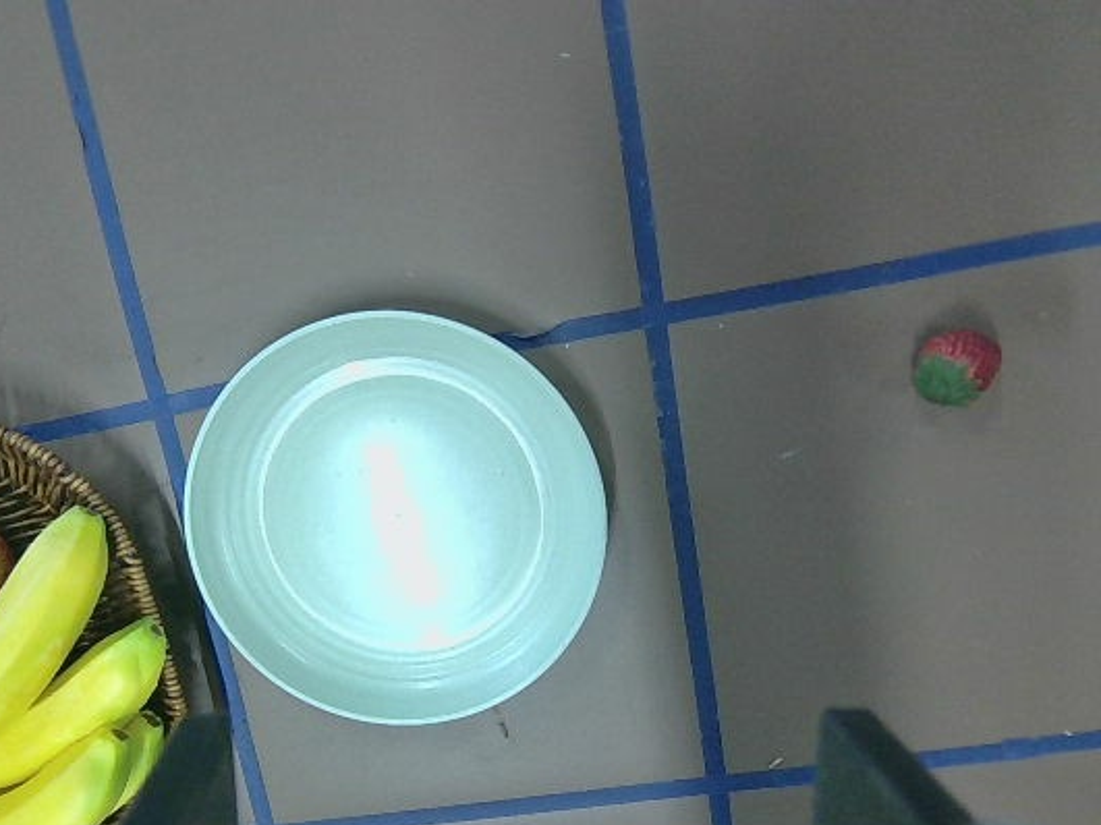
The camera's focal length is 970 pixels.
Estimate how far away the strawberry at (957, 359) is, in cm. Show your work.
True size ≈ 3.1 cm
Opposite edges: (957, 330), (957, 405)
Size in the image = 405 - 330 = 75 px
Distance = focal length · true size / size in the image = 970 · 3.1 / 75 = 40.1 cm
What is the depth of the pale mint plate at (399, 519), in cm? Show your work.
True size ≈ 19.6 cm
Opposite edges: (185, 517), (606, 517)
Size in the image = 606 - 185 = 421 px
Distance = focal length · true size / size in the image = 970 · 19.6 / 421 = 45.2 cm
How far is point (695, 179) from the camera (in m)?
0.417
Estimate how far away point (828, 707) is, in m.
0.471
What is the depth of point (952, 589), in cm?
45.1
